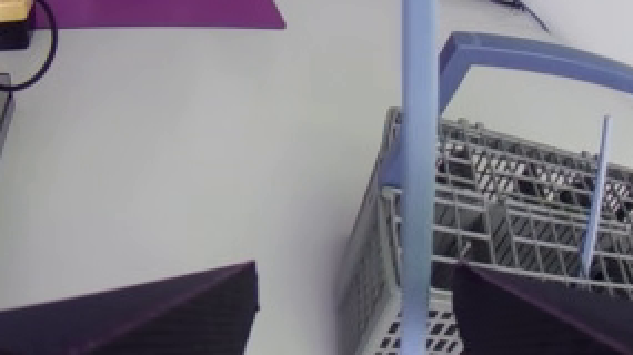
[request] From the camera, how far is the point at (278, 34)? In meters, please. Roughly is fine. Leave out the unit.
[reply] 0.63
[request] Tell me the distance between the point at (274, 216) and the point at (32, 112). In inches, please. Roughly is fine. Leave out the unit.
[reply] 10
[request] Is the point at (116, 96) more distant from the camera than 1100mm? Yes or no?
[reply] no
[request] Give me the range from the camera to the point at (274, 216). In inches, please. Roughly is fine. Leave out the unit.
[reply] 16
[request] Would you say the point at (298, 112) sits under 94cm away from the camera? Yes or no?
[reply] yes
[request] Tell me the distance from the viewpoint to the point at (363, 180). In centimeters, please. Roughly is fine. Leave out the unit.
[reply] 45
